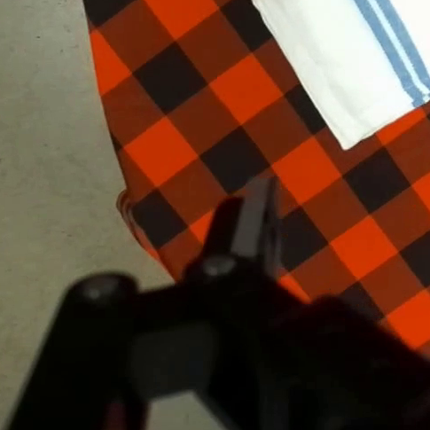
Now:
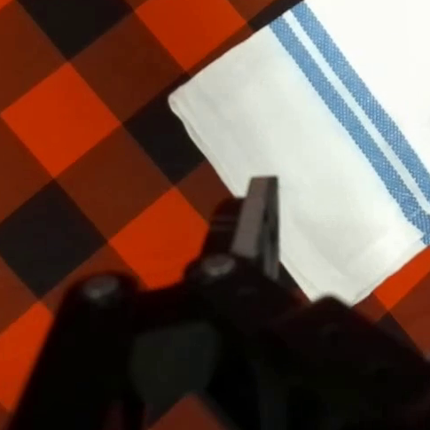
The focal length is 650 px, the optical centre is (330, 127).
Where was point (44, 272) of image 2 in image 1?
[169, 100]
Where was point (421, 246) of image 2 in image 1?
[411, 107]
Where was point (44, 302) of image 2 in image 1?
[169, 118]
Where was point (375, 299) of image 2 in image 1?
[376, 138]
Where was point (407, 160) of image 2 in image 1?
[409, 51]
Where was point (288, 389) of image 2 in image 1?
on the gripper
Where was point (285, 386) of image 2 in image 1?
on the gripper
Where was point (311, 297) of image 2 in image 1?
[334, 133]
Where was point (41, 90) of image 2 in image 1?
out of view
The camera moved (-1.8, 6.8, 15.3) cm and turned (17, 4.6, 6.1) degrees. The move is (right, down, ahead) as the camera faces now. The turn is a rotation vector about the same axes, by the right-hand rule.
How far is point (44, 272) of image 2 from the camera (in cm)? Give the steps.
Match in image 1: (169, 100)
Lens distortion: small
Corrected for the turn = (169, 100) rotated by (-17, -4.6, -6.1) degrees = (114, 320)
Disparity in x = 114 - 44 = 70 px
Pixels from centre = 114 - 330 = -216 px
Depth = (focal length × move right - pixels from centre × move ahead) / disparity = (650 × (-1.8) - (-216) × 15.3) / 70 = (-1170 - (-3304.8)) / 70 = 2134.8 / 70 = 30.5 cm
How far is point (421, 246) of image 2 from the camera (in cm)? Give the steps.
Match in image 1: (411, 107)
Lens distortion: small
Corrected for the turn = (411, 107) rotated by (-17, -4.6, -6.1) degrees = (368, 297)
Disparity in x = 368 - 421 = -53 px
Pixels from centre = 368 - 330 = 38 px
Depth = (focal length × move right - pixels from centre × move ahead) / disparity = (650 × (-1.8) - 38 × 15.3) / (-53) = (-1170 - 581.4) / (-53) = -1751.4 / (-53) = 33.0 cm
